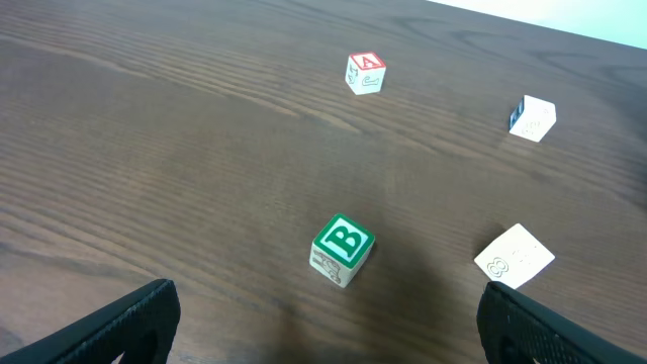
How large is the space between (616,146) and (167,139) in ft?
1.468

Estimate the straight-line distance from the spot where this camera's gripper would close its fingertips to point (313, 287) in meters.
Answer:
0.125

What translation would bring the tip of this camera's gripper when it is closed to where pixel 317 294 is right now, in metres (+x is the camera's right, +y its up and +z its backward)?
(-0.005, -0.039, -0.117)

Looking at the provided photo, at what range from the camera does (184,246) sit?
222 mm

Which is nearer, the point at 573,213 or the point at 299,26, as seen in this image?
the point at 573,213

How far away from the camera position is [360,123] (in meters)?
0.319

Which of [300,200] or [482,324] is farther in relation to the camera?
[300,200]

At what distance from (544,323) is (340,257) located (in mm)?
134

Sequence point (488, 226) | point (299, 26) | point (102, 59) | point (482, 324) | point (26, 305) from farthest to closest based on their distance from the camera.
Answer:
point (299, 26), point (102, 59), point (488, 226), point (26, 305), point (482, 324)

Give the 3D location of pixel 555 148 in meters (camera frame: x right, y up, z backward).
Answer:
(0.232, 0.035, -0.330)

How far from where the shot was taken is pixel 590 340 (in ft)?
0.203

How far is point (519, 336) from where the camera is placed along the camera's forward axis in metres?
0.076

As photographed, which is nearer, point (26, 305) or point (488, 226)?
point (26, 305)

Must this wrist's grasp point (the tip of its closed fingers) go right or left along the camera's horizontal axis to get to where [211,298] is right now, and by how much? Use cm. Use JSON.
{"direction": "left", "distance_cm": 7.0}

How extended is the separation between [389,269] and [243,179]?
0.132 m

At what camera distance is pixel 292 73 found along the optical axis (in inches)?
14.17

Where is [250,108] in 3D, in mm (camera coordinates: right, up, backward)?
(-73, 71, -315)

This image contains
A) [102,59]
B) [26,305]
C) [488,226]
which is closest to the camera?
[26,305]

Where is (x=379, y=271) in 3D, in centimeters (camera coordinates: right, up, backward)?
(3.7, -6.1, -22.6)

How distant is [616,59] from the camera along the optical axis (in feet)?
1.538

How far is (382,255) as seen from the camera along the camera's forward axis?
0.234 metres

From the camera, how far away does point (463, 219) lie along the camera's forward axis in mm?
261

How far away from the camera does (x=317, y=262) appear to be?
0.214 metres

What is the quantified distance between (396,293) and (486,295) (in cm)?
13.2

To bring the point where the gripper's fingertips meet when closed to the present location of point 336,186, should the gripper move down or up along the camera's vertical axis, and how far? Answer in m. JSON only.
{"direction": "up", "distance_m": 0.030}

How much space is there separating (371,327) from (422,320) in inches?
1.32

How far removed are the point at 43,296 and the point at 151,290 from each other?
6.68 inches
